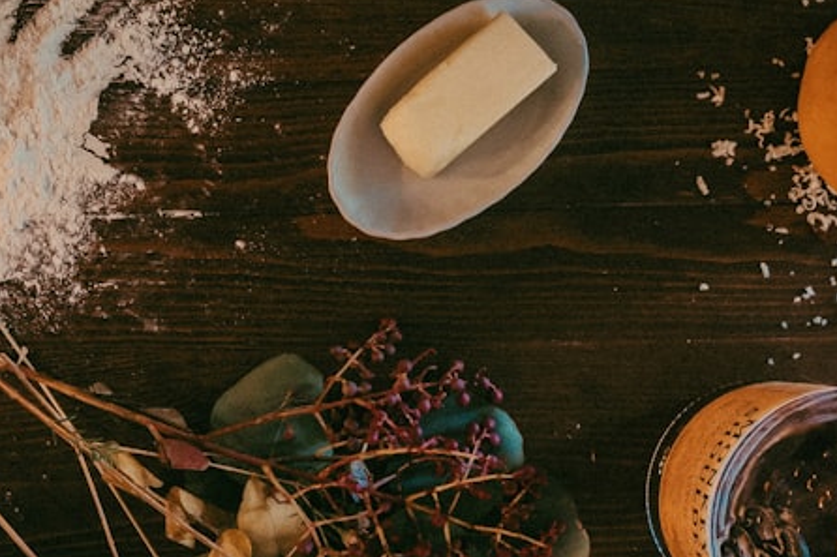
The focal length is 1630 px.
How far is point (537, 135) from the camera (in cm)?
60.0
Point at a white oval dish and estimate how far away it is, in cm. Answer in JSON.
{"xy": [486, 158], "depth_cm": 60.2}
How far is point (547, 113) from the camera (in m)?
0.60
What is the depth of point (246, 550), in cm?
55.6
